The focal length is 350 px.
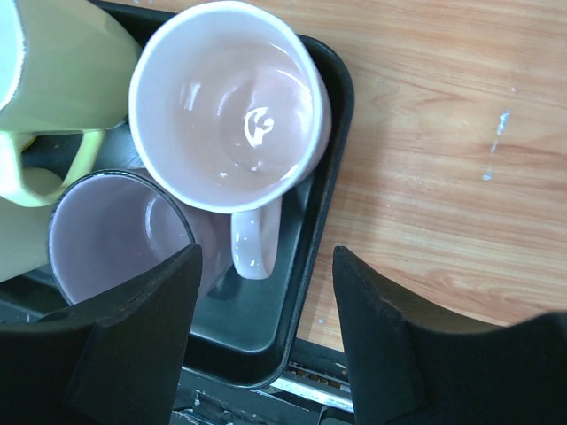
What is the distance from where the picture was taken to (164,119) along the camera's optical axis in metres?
0.172

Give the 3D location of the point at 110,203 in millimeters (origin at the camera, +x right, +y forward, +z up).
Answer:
(-104, 210, 4)

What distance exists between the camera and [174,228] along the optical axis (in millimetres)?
258

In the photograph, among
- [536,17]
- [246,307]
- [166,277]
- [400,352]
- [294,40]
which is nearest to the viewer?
[400,352]

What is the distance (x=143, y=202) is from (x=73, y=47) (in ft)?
0.346

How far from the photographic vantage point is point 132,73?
20.9cm

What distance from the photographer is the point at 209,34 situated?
15.7cm

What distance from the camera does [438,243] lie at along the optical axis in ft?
0.732

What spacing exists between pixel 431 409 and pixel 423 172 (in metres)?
0.181

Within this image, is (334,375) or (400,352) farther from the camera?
(334,375)

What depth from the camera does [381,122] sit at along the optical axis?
0.217m

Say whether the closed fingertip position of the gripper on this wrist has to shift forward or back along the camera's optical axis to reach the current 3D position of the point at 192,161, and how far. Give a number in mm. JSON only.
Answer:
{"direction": "forward", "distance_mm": 35}

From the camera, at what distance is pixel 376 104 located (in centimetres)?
21.6

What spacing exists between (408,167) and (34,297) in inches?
12.37

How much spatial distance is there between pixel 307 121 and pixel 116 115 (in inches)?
4.72

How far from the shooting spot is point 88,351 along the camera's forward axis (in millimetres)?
61

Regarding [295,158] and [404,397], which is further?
[295,158]

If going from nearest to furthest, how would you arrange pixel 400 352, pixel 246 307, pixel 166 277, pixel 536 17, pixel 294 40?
pixel 400 352, pixel 166 277, pixel 294 40, pixel 536 17, pixel 246 307

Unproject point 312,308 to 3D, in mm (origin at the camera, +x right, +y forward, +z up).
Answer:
(23, 250, -71)

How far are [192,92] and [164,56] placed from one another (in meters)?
0.030

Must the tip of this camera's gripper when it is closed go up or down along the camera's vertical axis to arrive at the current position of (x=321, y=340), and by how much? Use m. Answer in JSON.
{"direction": "down", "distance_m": 0.076}

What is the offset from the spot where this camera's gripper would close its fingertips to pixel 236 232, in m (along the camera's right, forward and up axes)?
(-0.016, 0.022, 0.009)

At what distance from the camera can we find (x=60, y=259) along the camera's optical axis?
18.9cm

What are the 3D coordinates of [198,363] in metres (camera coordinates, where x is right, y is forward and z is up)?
(-0.062, 0.256, -0.115)

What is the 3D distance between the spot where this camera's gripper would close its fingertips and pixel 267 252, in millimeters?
31
